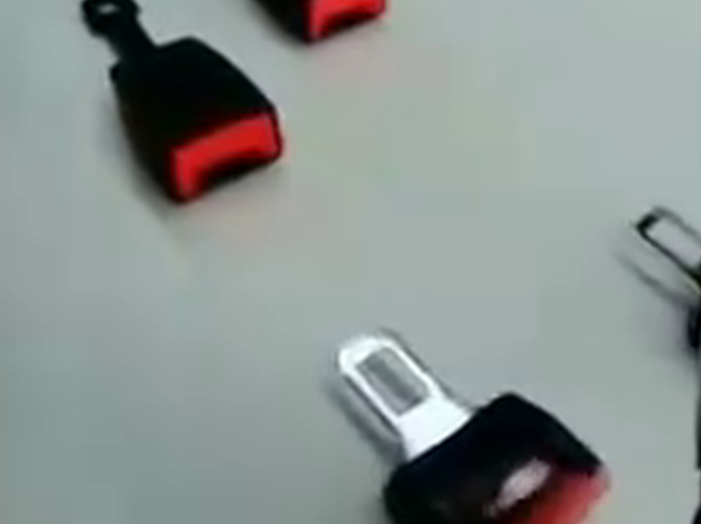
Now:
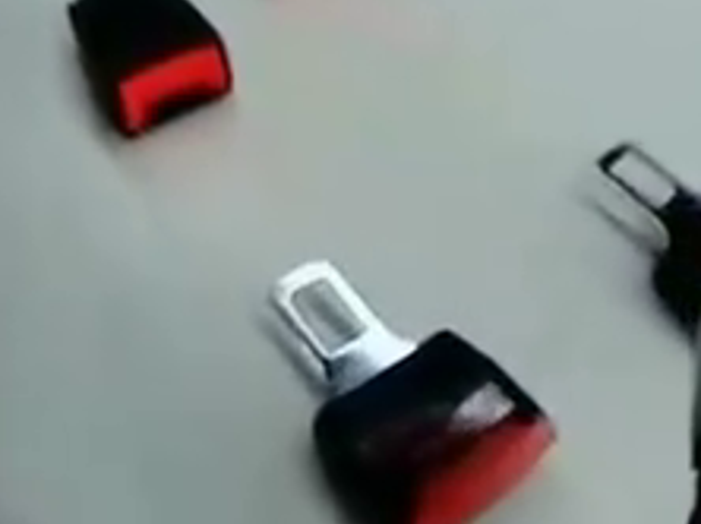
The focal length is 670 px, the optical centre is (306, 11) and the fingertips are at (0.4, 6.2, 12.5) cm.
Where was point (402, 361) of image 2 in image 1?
[469, 423]
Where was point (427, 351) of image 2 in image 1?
[493, 413]
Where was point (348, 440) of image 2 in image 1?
[423, 500]
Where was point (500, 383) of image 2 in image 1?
[564, 440]
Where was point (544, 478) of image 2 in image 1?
[601, 522]
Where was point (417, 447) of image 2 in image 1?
[491, 504]
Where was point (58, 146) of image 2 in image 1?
[104, 210]
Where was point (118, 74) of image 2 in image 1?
[168, 141]
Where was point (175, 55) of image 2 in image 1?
[226, 123]
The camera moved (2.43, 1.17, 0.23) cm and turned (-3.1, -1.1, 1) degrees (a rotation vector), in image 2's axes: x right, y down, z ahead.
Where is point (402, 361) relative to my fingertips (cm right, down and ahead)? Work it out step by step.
Same point in image 1: (469, 423)
Lens distortion: too large to triangulate
Depth ≈ 15.0 cm
Right of the camera ≈ 2.4 cm
Down from the camera ≈ 8.8 cm
Offset = (right, down, depth) - fingertips = (2.4, 8.8, 15.0) - (0.4, 6.2, 12.5) = (2.0, 2.6, 2.5) cm
Would closing now pinch that exact spot? no
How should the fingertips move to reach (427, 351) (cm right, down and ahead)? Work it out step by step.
Same point in image 1: (493, 413)
Lens distortion: too large to triangulate
Depth ≈ 15.2 cm
Right of the camera ≈ 3.1 cm
Down from the camera ≈ 8.6 cm
Offset = (right, down, depth) - fingertips = (3.1, 8.6, 15.2) - (0.4, 6.2, 12.5) = (2.7, 2.4, 2.7) cm
Would closing now pinch that exact spot? no
